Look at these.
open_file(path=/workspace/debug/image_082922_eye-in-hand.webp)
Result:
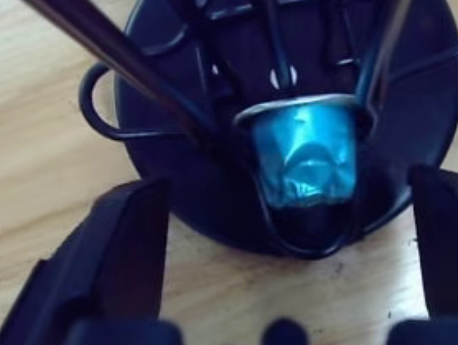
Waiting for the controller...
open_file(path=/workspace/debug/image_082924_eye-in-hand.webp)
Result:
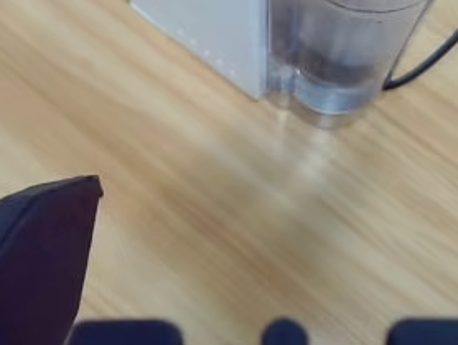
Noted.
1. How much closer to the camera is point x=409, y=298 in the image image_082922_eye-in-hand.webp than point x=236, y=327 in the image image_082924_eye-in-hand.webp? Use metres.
0.167
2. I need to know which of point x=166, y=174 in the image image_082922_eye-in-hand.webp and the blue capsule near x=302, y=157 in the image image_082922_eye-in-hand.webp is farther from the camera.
point x=166, y=174 in the image image_082922_eye-in-hand.webp
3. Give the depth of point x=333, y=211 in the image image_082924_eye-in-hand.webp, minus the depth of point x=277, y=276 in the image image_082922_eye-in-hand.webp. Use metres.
0.177
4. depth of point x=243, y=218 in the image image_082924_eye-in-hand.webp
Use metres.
0.336
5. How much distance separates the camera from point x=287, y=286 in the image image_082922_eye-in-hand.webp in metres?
0.156
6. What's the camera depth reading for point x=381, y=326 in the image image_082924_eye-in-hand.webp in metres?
0.308
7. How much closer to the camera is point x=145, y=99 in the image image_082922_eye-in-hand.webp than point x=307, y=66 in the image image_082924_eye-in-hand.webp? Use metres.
0.121
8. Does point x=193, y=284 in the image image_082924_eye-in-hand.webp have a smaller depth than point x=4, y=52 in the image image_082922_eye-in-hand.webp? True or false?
false
